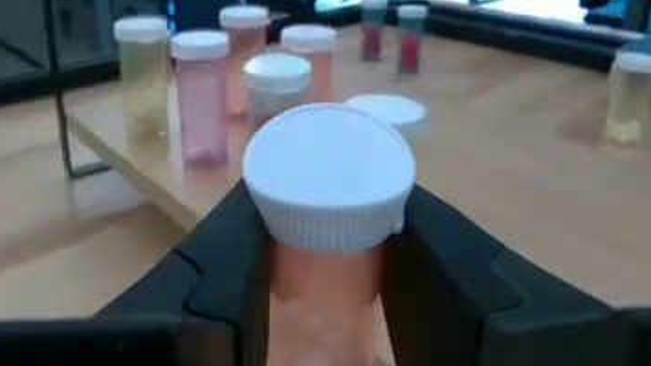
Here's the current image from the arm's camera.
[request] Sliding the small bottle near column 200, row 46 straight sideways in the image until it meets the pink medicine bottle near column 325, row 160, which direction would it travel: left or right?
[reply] right
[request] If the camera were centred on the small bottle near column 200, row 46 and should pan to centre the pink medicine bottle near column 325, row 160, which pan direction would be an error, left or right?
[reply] left
